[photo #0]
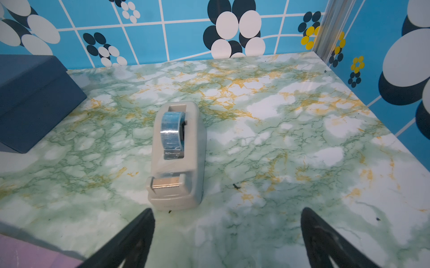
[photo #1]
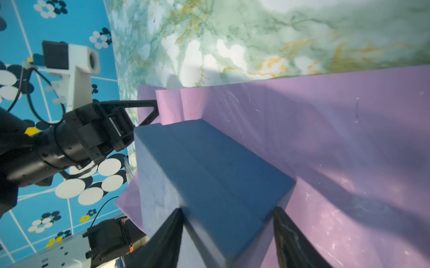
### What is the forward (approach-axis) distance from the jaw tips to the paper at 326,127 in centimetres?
2.3

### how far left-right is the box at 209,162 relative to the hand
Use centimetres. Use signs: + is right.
-1.2

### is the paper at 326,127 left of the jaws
nope

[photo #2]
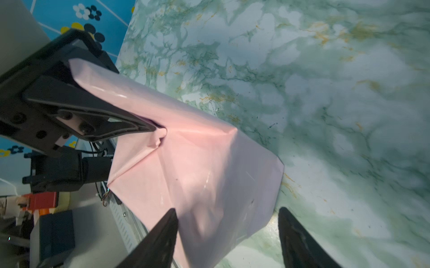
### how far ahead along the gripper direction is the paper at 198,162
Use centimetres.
2.1

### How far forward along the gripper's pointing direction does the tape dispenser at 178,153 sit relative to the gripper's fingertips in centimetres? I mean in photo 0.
7.5

